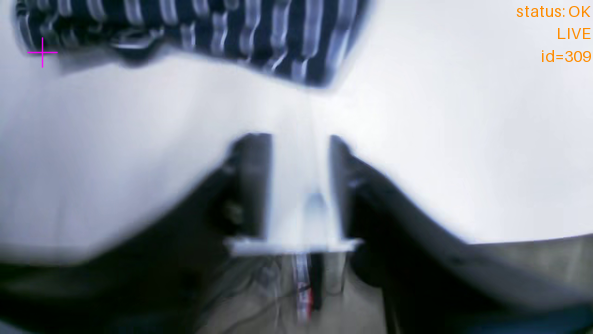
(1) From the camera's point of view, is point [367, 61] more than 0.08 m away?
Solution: Yes.
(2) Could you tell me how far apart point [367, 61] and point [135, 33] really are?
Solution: About 0.173 m.
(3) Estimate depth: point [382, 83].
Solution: About 0.185 m.
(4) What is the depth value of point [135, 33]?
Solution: About 0.186 m.
